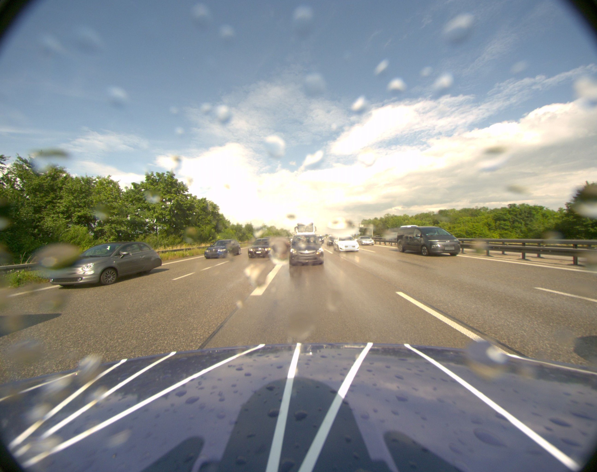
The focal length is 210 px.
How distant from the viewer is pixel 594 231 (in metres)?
25.4

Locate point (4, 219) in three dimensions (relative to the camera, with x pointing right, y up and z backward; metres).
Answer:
(-13.77, 0.90, -9.78)

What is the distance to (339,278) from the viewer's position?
797cm

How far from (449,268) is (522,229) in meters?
73.8

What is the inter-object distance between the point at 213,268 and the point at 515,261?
15.9 m

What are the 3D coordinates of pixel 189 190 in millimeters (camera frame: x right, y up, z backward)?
(-11876, 5156, -22549)

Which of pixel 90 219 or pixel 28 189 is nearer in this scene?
pixel 28 189

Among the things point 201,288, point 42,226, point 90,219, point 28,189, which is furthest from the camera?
point 90,219

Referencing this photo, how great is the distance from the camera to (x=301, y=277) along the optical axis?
27.6 ft

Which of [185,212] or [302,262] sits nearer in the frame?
[302,262]

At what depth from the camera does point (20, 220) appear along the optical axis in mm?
10312

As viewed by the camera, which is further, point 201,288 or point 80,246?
point 80,246

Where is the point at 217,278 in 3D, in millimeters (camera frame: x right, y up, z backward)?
(-3376, -1653, -8631)

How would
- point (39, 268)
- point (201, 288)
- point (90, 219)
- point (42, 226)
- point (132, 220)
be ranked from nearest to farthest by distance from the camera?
point (201, 288)
point (39, 268)
point (42, 226)
point (90, 219)
point (132, 220)

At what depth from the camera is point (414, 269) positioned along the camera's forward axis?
363 inches

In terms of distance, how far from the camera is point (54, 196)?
15.9 meters

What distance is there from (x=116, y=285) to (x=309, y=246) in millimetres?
8344

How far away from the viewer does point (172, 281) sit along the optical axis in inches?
321

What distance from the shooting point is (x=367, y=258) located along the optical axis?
13.9 metres

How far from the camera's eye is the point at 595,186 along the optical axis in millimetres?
26349

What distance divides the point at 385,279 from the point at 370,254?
910 centimetres

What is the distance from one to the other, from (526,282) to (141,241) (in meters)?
24.0

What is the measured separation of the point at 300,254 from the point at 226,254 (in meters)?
7.60
